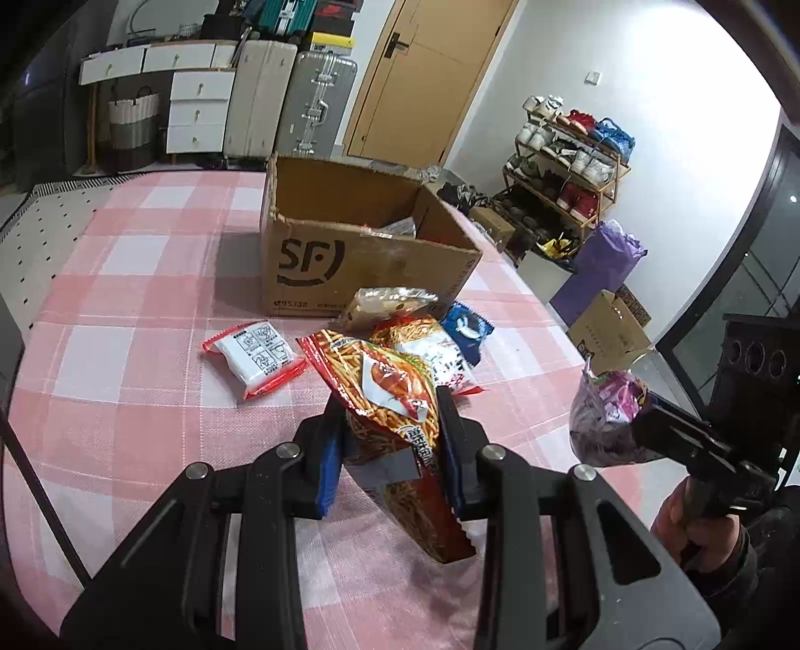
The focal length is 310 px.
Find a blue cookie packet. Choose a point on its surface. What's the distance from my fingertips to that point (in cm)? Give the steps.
Where the fingertips would meet: pixel (392, 394), depth ≈ 13.1 cm
Blue cookie packet: pixel (468, 328), depth ≈ 38.2 cm
Ahead = object depth - fingertip depth = 38.2 - 13.1 = 25.1 cm
Right of the fingertips ≈ 9.5 cm
Down from the fingertips ≈ -1.7 cm
Straight-line distance = √(ahead² + right² + down²) = √(25.1² + 9.5² + (-1.7)²) = 26.9 cm
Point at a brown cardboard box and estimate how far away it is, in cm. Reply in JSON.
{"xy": [498, 229], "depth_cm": 202.0}
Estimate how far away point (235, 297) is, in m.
0.337
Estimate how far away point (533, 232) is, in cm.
202.8
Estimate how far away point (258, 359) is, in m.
0.254
